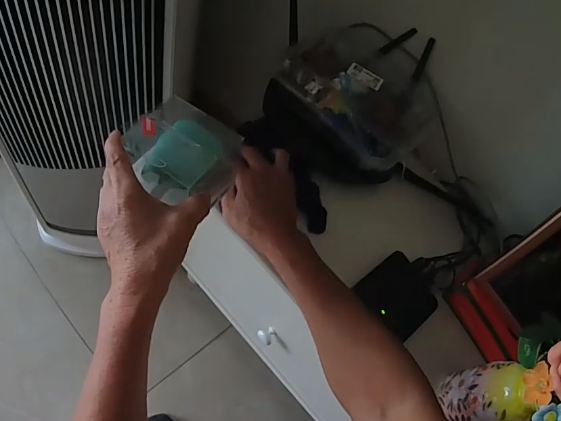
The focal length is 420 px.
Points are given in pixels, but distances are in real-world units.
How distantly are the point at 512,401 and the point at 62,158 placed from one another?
0.674 meters

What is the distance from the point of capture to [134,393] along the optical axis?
295 millimetres

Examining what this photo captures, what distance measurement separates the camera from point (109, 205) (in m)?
0.337

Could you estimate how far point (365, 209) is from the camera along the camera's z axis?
0.595 meters

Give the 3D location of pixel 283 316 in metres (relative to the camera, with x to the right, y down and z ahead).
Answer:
(0.007, 0.168, 0.651)

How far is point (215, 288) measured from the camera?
0.773 meters

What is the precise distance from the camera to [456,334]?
546 millimetres

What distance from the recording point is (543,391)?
290 millimetres

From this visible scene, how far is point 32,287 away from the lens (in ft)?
2.617

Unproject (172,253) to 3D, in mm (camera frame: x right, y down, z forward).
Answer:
(-88, 35, 333)

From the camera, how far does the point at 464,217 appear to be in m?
0.652

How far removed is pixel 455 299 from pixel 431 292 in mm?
40

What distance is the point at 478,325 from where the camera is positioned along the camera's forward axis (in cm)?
53.7

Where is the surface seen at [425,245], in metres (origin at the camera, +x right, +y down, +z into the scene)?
(0.217, 0.046, 0.593)
